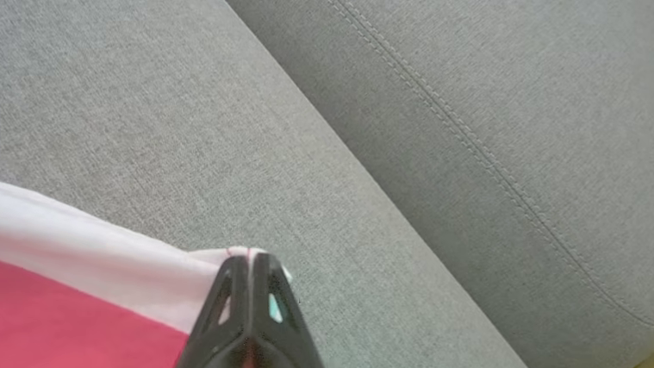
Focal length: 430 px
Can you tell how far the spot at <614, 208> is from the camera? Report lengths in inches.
It's 13.8 in away.
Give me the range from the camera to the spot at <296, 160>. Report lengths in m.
That's 0.214 m.
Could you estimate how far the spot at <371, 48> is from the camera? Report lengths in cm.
Roughly 34.6 cm.
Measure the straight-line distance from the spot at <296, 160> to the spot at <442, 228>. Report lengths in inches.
I'd say 6.8 in.
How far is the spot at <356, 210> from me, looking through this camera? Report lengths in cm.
I'd say 22.0 cm.
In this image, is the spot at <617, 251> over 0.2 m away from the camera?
Yes
